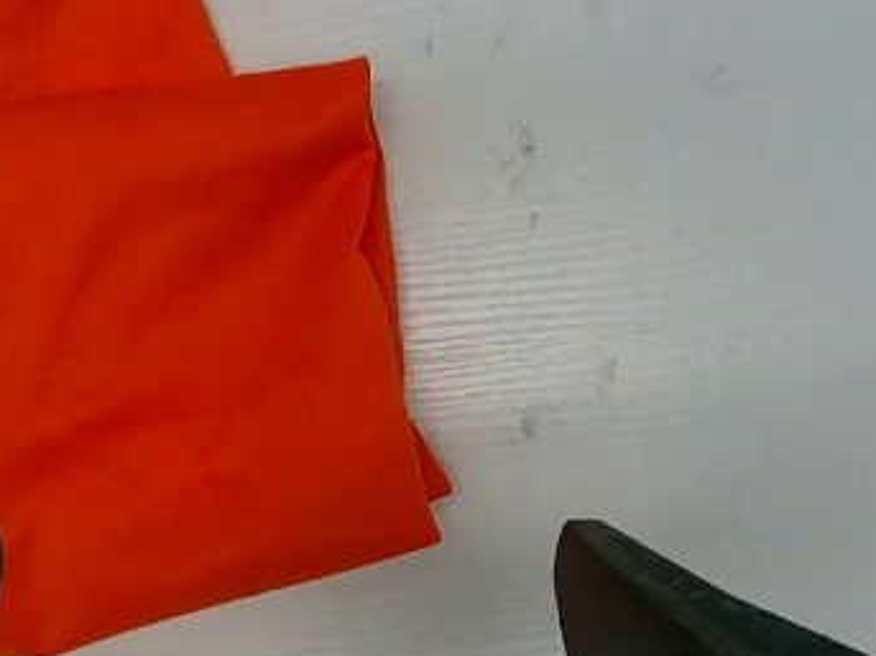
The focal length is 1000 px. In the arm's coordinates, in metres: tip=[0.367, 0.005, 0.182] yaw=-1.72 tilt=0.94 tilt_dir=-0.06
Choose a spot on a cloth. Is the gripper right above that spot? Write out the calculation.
Cloth: pixel (47, 271)
Where the gripper would land: (350, 507)
Offset right in the image ≈ -0.090 m
Offset up in the image ≈ 0.069 m
Image right, in the arm's axes = (cos(yaw), sin(yaw)) = (cos(-1.72), sin(-1.72)) = (-0.149, -0.989)
Image up, in the arm's axes = (-sin(yaw), cos(yaw)) = (0.989, -0.149)
Move = offset right * image right + offset up * image up = -0.090 * (-0.149, -0.989) + 0.069 * (0.989, -0.149) = (0.082, 0.079) m
New position = tip + move = (0.367, 0.005) + (0.082, 0.079) = (0.449, 0.084) m
Distance to move = sqrt(0.082^2 + 0.079^2) = 0.114 m
Lined up (within 0.02 m)? 0.114 >= 0.02, so no
